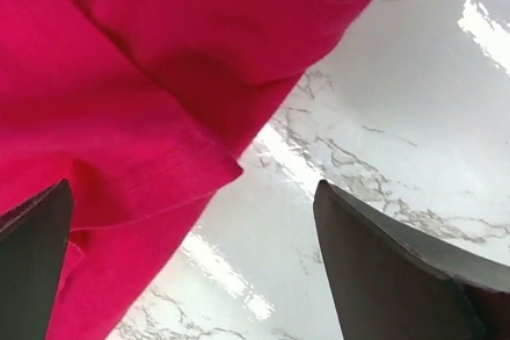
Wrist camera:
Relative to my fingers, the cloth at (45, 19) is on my left.
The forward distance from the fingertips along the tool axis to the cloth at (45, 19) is 8.3 cm.
